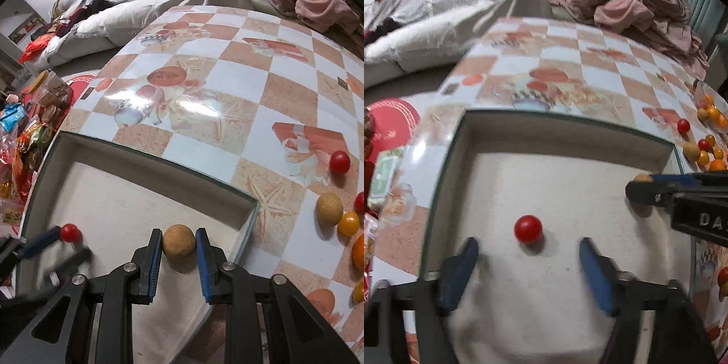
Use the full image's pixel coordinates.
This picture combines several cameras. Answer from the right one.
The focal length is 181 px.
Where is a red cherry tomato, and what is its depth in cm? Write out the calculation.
Pixel: (527, 229)
Endpoints: (515, 236), (541, 222)
Size in pixels = √((541 − 515)² + (236 − 222)²) = 30 px
Actual size ≈ 2.0 cm
Depth = focal length × actual size ÷ size in pixels = 181 × 2.0 ÷ 30 = 12.1 cm
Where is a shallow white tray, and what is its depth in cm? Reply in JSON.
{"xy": [562, 130], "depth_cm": 15.1}
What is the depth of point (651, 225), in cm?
13.9
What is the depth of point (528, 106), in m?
0.184
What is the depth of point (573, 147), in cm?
16.4
